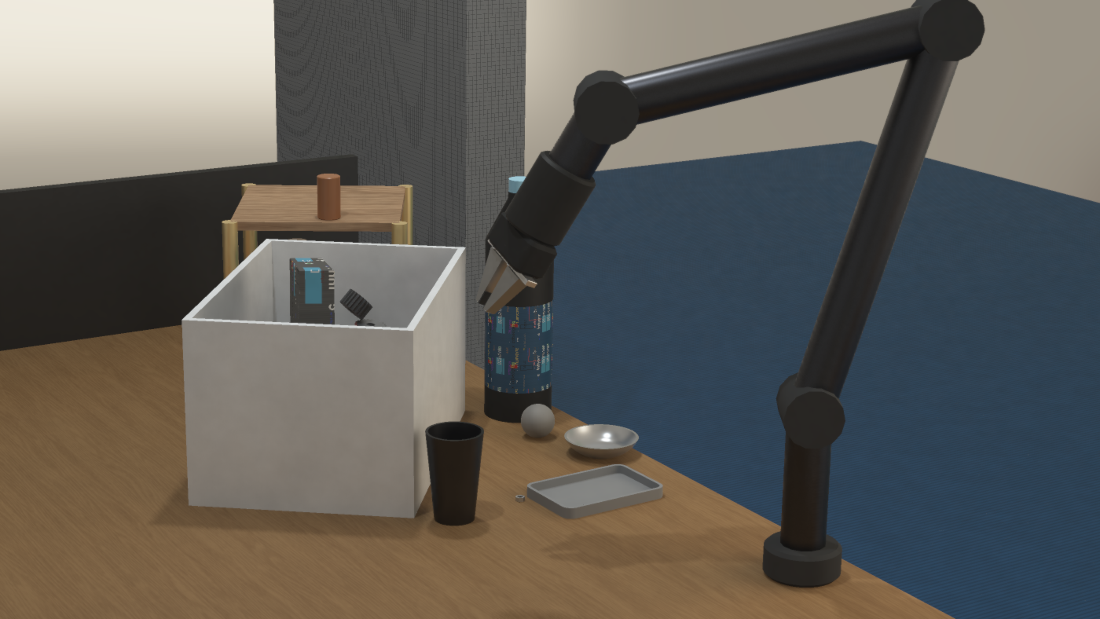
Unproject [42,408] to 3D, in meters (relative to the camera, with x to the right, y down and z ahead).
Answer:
(-0.658, 0.129, 2.582)

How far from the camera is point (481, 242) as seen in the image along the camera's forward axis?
12.421 ft

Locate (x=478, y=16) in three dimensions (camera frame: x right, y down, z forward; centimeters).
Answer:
(-13.1, -54.0, 366.4)

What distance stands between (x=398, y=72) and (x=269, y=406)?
5.846 feet

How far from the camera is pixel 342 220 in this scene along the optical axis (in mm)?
2619

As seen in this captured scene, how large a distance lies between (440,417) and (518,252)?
18.68 inches

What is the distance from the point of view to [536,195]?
195.9cm

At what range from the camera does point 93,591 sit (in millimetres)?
2035

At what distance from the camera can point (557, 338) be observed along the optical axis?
18.737ft

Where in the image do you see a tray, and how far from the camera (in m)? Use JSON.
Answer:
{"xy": [594, 491], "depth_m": 2.320}

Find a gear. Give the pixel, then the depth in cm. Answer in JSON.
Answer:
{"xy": [356, 304], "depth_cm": 246.3}

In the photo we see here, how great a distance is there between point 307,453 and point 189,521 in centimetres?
15.0

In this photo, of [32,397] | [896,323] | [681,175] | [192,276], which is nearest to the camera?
[32,397]

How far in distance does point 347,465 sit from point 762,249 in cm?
464.1

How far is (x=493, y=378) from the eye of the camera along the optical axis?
2555mm

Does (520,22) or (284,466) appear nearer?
(284,466)

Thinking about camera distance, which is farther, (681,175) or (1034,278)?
(681,175)

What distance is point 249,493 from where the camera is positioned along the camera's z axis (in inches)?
88.70

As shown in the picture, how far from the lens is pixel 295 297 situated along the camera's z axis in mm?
2293
